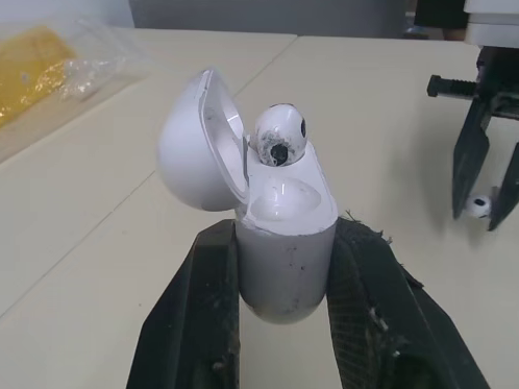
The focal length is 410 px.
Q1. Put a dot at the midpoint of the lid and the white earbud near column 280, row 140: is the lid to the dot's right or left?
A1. Left

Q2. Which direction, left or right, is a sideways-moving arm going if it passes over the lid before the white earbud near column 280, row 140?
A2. Right

